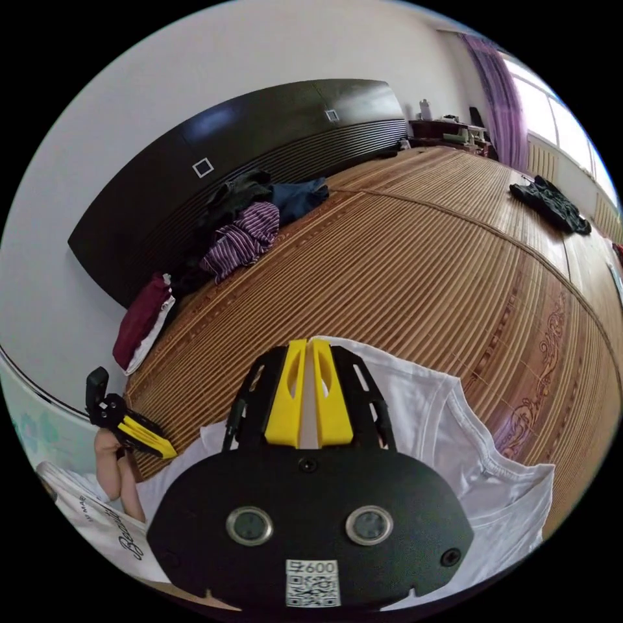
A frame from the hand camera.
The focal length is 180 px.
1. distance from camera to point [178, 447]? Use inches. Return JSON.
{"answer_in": 11.9}
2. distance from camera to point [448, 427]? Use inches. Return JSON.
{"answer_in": 7.1}
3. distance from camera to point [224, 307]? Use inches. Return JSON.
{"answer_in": 19.4}
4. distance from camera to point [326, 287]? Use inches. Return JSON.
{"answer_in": 15.5}
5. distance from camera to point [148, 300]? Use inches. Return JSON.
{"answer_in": 20.5}
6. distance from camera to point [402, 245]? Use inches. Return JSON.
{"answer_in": 15.0}
